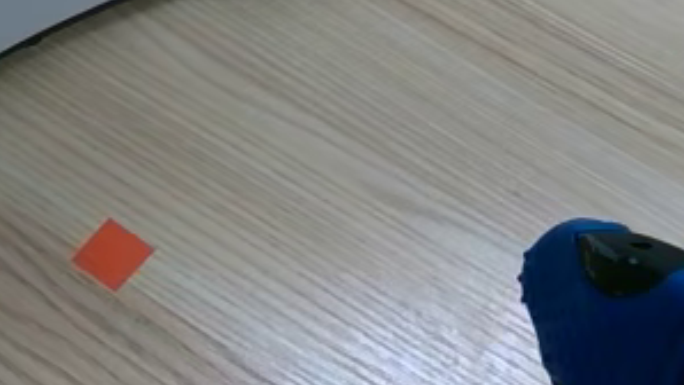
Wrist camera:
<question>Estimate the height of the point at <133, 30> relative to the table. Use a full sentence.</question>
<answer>Relative to the table, the height of the point at <133, 30> is 0.0cm.</answer>
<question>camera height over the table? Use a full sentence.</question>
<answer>The lens's height over the table is 27.0cm.</answer>
